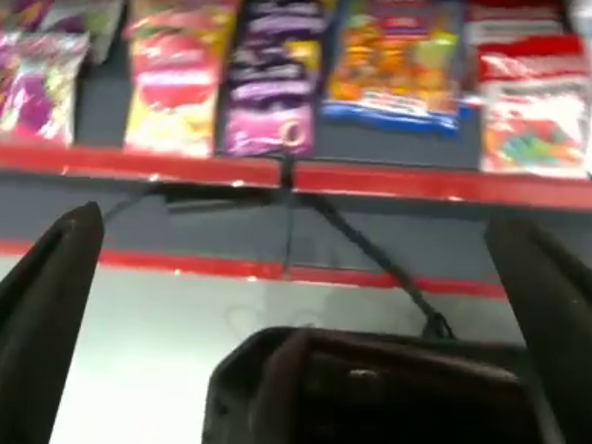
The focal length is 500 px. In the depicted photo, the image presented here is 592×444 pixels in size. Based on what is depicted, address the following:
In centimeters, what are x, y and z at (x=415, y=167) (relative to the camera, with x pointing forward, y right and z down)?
(61.3, 14.3, -6.5)

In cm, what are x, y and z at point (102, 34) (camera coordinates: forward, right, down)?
(64.6, -25.4, -24.6)

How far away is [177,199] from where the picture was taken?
0.983 metres

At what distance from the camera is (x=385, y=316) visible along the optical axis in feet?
3.517

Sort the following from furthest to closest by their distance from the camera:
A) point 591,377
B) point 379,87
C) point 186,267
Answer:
point 186,267 → point 379,87 → point 591,377

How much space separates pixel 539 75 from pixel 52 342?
2.116ft

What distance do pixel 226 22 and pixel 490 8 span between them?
0.336m

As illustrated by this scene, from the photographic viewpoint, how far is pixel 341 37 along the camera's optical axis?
2.038ft

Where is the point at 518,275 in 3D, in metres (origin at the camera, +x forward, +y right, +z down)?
(0.118, 0.051, 0.012)

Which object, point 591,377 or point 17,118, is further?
point 17,118

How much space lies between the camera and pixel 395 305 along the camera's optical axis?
1.060 m

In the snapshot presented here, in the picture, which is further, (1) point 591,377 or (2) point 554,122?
(2) point 554,122

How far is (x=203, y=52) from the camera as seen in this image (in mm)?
614

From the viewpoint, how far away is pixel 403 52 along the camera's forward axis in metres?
0.618

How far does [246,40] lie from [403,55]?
0.196m

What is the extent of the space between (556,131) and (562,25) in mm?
137

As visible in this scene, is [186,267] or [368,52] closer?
[368,52]

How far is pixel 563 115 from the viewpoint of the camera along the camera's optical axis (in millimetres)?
612

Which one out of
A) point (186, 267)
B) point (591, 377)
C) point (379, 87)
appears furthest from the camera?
point (186, 267)

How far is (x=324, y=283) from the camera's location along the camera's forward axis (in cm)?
96.2

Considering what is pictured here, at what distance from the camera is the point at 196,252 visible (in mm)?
963

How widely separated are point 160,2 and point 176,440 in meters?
0.836

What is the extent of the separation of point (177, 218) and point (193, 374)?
342 mm
